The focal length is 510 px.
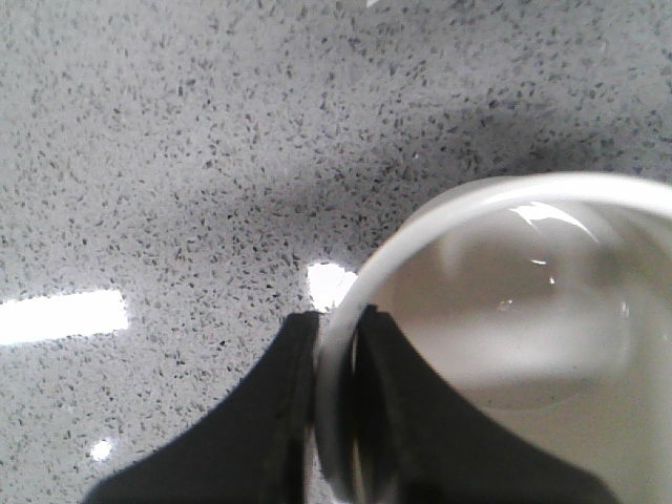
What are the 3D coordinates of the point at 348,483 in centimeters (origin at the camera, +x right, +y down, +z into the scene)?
(0.2, 5.1, 10.5)

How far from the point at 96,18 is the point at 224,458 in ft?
0.613

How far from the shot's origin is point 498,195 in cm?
9.8

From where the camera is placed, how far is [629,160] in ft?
0.543

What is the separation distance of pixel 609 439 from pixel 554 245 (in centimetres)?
6.0

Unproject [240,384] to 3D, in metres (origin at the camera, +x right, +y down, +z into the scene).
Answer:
(-0.016, 0.026, 0.085)

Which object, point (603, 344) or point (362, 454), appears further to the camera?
point (603, 344)

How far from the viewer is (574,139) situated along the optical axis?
168 millimetres

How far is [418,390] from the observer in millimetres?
82

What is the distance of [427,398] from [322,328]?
113 millimetres

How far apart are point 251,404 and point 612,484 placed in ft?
0.381

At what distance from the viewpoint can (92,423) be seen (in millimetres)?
222

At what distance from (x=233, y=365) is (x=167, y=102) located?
10.5 cm

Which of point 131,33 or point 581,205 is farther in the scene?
point 131,33

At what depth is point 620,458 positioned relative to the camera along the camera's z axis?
145mm

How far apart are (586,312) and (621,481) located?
1.99 inches

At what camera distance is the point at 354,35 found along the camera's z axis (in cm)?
17.8

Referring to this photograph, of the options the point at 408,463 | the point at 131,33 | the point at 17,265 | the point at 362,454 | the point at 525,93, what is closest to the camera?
the point at 408,463

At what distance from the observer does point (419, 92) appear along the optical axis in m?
0.176

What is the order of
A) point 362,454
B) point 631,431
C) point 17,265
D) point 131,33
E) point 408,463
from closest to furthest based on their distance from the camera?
point 408,463 → point 362,454 → point 631,431 → point 131,33 → point 17,265

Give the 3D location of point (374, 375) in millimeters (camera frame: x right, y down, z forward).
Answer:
(7, 26, 91)

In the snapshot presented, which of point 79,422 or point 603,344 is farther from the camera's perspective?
point 79,422

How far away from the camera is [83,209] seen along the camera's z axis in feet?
0.684
